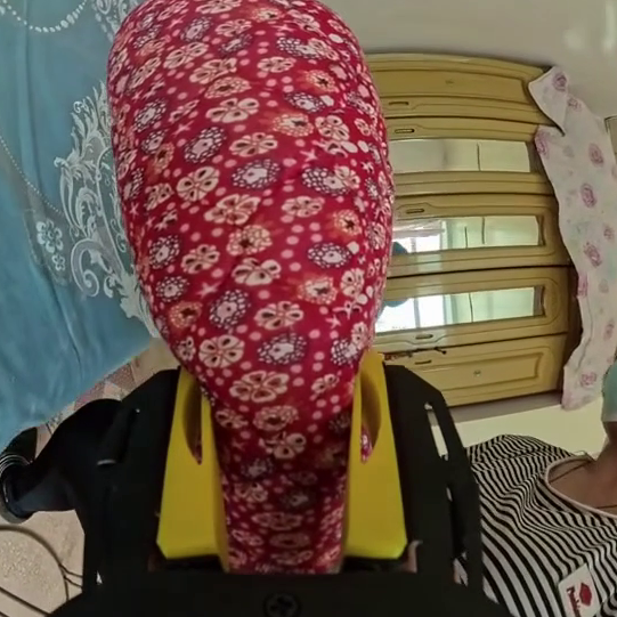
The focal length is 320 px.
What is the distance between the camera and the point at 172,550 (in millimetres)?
52

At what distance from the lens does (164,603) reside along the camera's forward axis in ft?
0.119

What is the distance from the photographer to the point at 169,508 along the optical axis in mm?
60

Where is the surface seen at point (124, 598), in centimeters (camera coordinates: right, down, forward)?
(-3.3, 5.1, 3.6)

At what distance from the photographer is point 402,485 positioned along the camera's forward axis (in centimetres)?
7.0

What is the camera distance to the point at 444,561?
0.051 m

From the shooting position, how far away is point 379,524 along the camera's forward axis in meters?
0.061

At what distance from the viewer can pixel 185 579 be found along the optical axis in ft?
0.135

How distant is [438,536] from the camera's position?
0.057 m

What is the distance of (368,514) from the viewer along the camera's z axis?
6.3 centimetres
